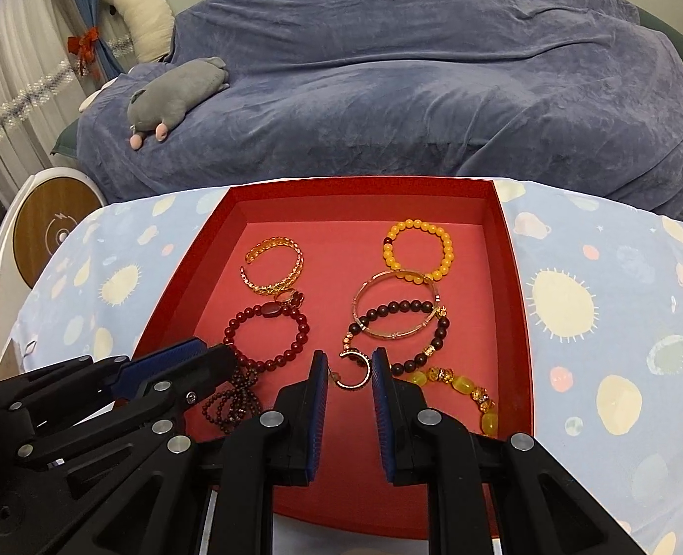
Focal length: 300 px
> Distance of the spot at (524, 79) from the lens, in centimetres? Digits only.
64.3
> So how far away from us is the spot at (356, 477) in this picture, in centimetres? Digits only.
14.8
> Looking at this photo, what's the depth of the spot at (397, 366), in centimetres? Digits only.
18.4
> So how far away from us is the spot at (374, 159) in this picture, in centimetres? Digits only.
69.9
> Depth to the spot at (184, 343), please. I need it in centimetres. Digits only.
14.2
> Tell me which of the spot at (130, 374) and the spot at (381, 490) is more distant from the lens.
spot at (381, 490)
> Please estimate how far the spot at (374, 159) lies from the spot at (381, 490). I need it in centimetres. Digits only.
69.2
